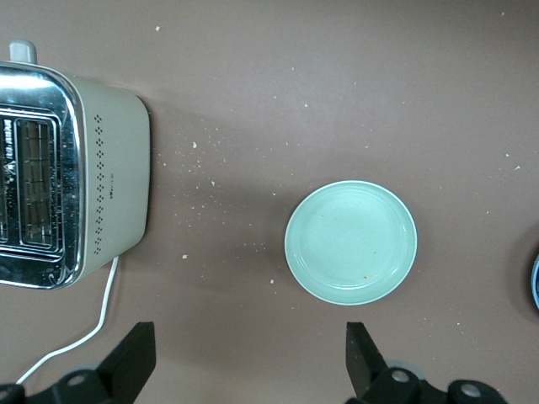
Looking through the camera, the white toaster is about 0.34 m away.
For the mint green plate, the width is 0.20 m.
